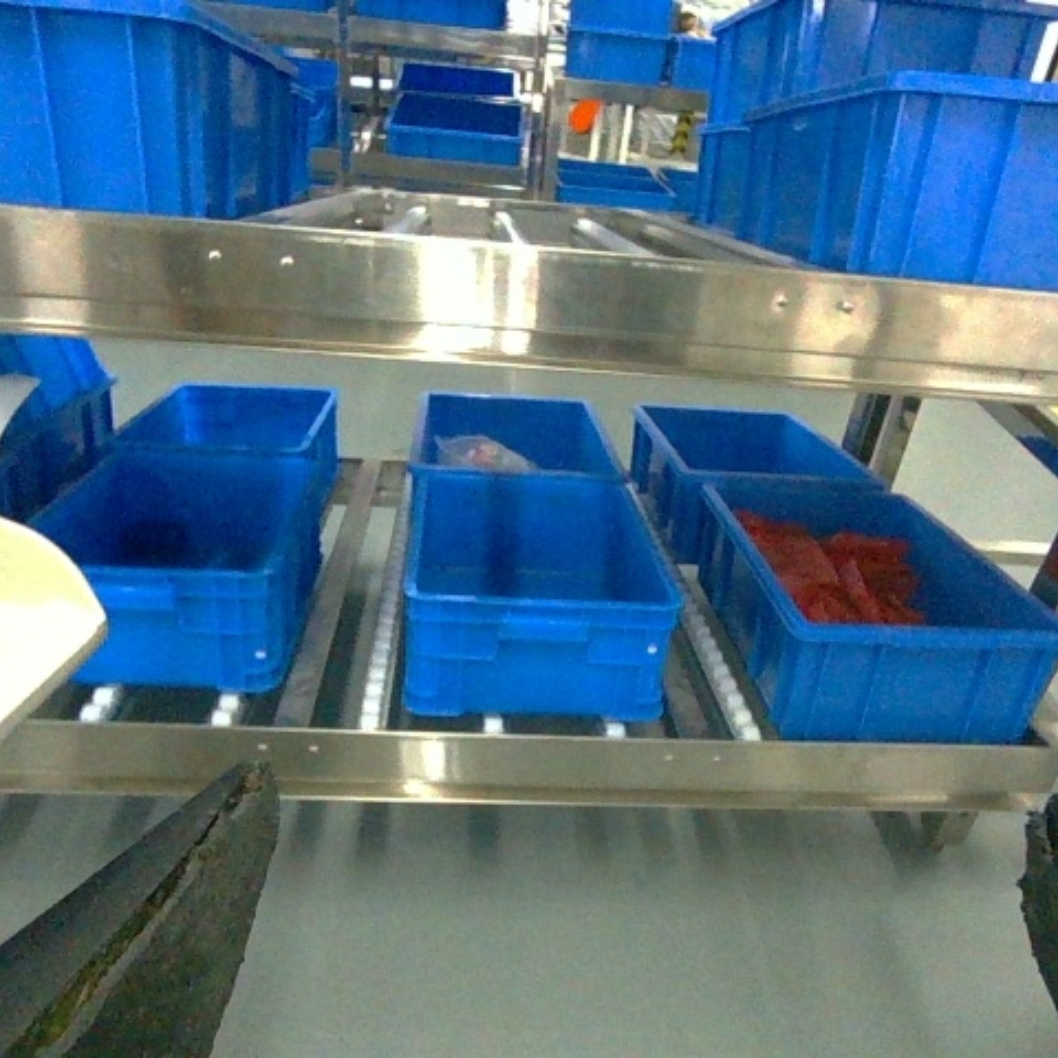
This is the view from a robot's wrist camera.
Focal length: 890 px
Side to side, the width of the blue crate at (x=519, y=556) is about 0.31 m.
